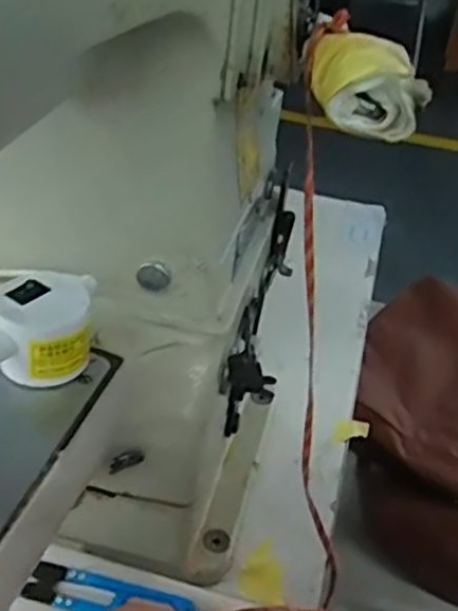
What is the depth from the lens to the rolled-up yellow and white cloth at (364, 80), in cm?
27.0
